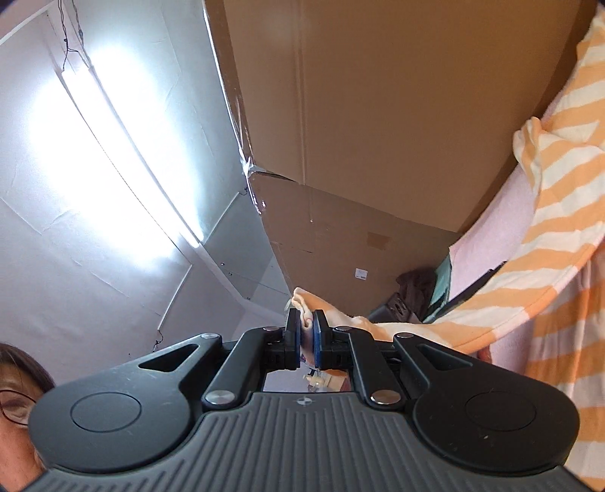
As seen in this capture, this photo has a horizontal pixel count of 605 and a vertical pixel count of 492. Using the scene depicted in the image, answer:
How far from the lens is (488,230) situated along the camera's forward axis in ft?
1.361

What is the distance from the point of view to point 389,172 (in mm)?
472

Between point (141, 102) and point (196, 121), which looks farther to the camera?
point (196, 121)

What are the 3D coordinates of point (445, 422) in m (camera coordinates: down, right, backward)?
(0.038, 0.030, -0.046)

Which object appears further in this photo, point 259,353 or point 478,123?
point 478,123

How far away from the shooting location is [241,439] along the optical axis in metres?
0.045

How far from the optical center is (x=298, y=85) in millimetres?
382

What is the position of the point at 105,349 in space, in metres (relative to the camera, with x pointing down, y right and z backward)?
(0.558, -1.061, -1.151)

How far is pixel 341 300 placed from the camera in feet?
4.133

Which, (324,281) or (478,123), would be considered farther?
(324,281)

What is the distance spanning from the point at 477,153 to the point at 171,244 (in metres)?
1.559

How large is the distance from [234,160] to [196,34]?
917 mm

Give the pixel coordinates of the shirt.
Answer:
(559, 197)

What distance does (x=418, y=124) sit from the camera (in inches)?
14.16

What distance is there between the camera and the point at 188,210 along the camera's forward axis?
62.57 inches

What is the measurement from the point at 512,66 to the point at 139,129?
1323mm

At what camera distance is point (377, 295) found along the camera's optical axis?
104.9 cm

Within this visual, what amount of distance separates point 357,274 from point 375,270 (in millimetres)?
88
